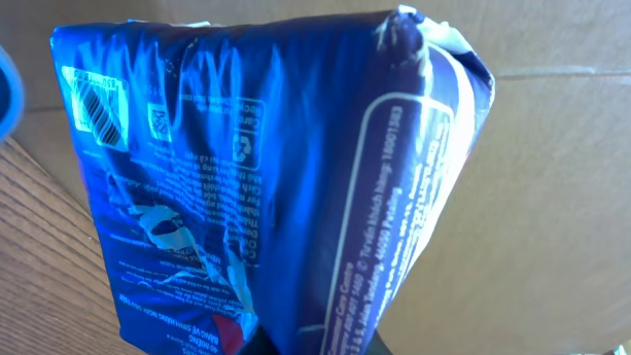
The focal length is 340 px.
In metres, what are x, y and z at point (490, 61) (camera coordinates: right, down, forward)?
(0.107, -0.071, 0.204)

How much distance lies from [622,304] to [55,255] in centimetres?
68.9

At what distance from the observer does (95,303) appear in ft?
0.897

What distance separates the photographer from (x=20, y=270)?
21.1 centimetres

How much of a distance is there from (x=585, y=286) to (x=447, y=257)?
224mm

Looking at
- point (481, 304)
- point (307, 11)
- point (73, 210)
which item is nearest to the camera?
point (307, 11)

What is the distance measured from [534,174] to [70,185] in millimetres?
374

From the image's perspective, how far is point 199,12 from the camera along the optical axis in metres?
0.179

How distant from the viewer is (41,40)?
18.6 cm

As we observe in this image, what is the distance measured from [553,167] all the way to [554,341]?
482 mm

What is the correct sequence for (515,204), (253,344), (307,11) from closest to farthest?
(253,344) < (307,11) < (515,204)

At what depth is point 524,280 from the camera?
0.414 meters

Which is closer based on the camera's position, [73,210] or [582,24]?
[582,24]

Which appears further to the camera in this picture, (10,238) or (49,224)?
(49,224)

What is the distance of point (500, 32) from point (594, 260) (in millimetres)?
346

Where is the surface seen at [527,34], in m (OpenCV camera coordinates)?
(0.124, -0.083, 0.193)

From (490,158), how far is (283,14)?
0.630 feet

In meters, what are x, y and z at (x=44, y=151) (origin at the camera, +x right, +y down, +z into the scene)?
(-0.192, -0.018, 0.234)

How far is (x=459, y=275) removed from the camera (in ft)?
1.316

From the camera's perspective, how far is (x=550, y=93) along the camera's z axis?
0.223 m

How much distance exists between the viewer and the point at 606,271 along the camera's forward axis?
40.9 cm

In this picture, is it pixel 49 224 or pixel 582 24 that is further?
pixel 49 224

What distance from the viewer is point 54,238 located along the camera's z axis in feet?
0.781
